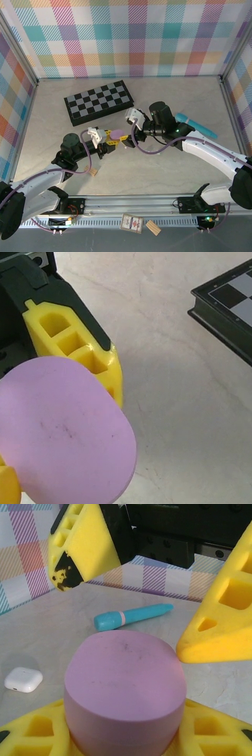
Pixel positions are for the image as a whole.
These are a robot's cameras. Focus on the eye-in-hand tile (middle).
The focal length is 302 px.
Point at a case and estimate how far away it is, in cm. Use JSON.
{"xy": [60, 436], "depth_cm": 9.7}
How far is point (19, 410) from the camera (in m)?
0.101
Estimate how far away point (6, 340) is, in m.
0.165
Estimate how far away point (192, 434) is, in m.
0.341
